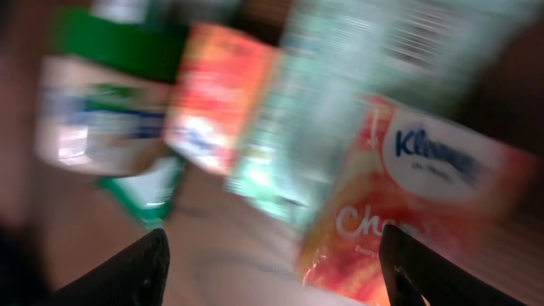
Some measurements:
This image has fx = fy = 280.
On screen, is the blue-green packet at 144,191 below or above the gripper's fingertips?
above

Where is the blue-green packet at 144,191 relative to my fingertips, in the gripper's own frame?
left 3.7 inches, down 1.6 inches and forward 4.0 inches

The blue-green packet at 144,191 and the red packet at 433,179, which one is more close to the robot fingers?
red packet

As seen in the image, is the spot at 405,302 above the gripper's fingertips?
no

